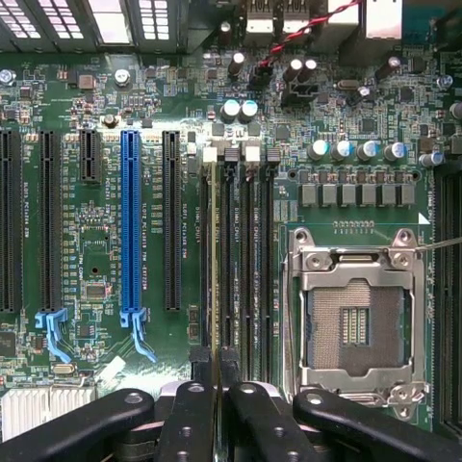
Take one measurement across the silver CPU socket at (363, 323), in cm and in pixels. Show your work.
Physical span ≈ 7.3 cm
Edges: (287, 325), (423, 322)
Apparent span = √((423 - 287)² + (325 - 322)²) = 136 px
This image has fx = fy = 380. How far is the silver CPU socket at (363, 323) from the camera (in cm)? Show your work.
Distance = focal length · physical span / apparent span = 380 · 7.3 / 136 = 20.4 cm
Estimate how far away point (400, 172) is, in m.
0.20
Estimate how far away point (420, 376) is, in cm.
19.8
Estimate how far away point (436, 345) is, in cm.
20.1
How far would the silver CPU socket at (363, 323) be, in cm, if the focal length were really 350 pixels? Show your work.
Distance = focal length · physical span / apparent span = 350 · 7.3 / 136 = 18.8 cm
